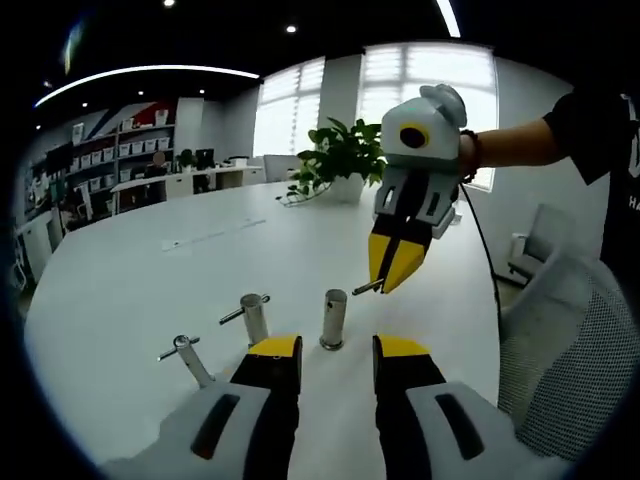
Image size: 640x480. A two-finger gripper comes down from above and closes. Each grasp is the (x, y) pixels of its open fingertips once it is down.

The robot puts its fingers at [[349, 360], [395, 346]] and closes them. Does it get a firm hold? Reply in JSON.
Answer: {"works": false, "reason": "misses"}

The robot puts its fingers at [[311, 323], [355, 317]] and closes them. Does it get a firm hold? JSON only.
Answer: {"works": true}

